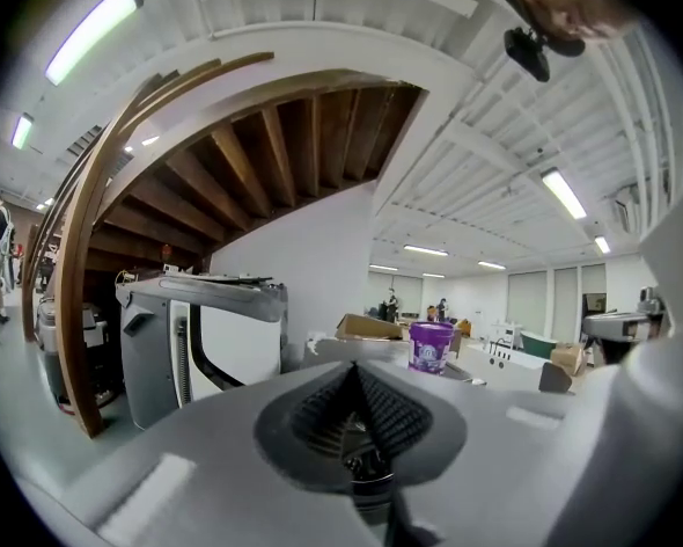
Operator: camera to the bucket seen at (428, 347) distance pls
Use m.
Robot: 0.52 m, roughly.
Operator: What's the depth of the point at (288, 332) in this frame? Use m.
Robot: The point at (288, 332) sits about 1.73 m away.
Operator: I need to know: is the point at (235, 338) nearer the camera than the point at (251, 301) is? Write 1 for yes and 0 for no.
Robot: 1
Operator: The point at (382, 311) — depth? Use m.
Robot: Looks like 5.53 m.
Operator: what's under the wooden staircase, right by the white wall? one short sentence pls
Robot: A large grey and white machine-like unit is under the stairs.
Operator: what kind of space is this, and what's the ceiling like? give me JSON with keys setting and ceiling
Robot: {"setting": "indoor workshop or lab space", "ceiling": "white with exposed beams and pipes and long strip lights"}
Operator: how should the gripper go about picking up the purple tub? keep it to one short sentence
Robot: Grip it gently around the sides and keep it upright in case there's something inside.
